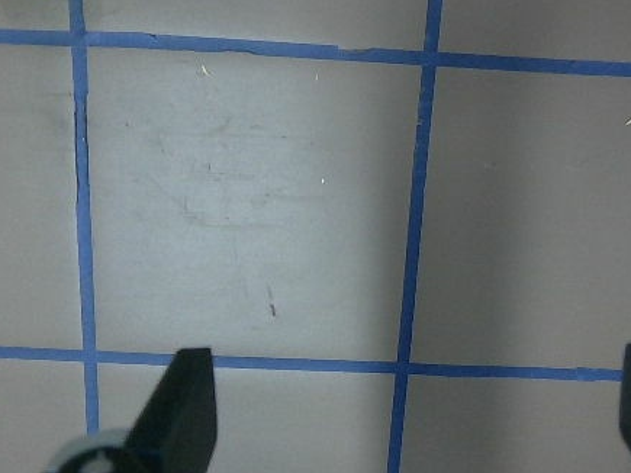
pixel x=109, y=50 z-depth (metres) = 0.462
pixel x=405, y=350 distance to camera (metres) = 0.526
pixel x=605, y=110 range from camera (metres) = 0.462
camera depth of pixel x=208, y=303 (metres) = 0.518
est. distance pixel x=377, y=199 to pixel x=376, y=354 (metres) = 0.124
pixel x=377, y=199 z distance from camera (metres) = 0.489
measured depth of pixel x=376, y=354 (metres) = 0.528
